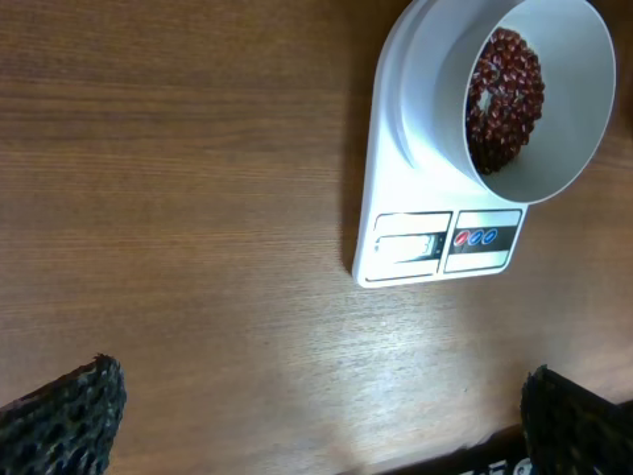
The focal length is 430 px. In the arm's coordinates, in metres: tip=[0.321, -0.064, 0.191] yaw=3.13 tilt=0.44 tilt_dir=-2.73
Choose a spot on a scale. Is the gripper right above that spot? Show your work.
Scale: pixel (439, 226)
Where the gripper would land: (205, 207)
Offset right in the picture ≈ 0.171 m
Offset up in the picture ≈ -0.023 m
Picture right, in the arm's axes = (cos(yaw), sin(yaw)) = (cos(3.13), sin(3.13)) = (-1.000, 0.012)
Picture up, in the arm's axes = (-sin(yaw), cos(yaw)) = (-0.012, -1.000)
Move = offset right * picture right + offset up * picture up = 0.171 * (-1.000, 0.012) + (-0.023) * (-0.012, -1.000) = (-0.171, 0.025) m
New position = tip + move = (0.321, -0.064) + (-0.171, 0.025) = (0.150, -0.039) m
Distance to move = sqrt((-0.171)^2 + 0.025^2) = 0.173 m
Lined up (within 0.02 m)? 0.173 >= 0.02, so no
